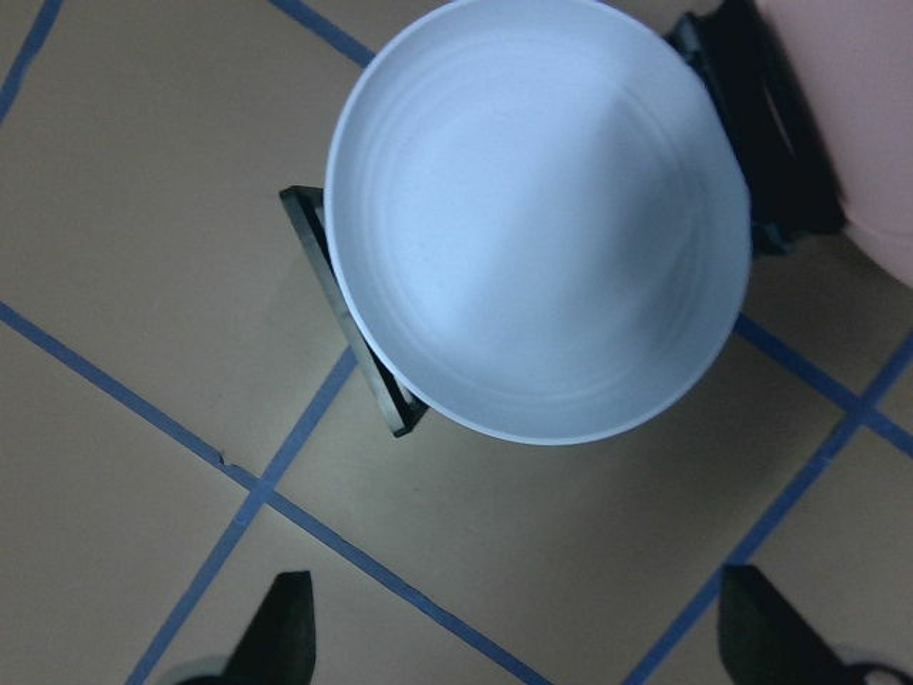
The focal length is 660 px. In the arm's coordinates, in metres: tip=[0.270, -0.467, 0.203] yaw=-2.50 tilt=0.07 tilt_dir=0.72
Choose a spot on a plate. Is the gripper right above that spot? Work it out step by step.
Plate: at (537, 196)
Going straight down, the gripper lands at: (511, 443)
Error right in the image ≈ 0.013 m
Error up in the image ≈ 0.110 m
Image right, in the arm's axes = (cos(yaw), sin(yaw)) = (cos(-2.50), sin(-2.50)) = (-0.801, -0.598)
Image up, in the arm's axes = (-sin(yaw), cos(yaw)) = (0.598, -0.801)
Move = error right × image right + error up × image up = 0.013 × (-0.801, -0.598) + 0.110 × (0.598, -0.801) = (0.055, -0.096) m
New position = tip + move = (0.270, -0.467) + (0.055, -0.096) = (0.325, -0.563) m
Length of the move = √(0.055² + (-0.096)²) = 0.111 m
Lined up (within 0.02 m)? 0.111 ≥ 0.02, so no
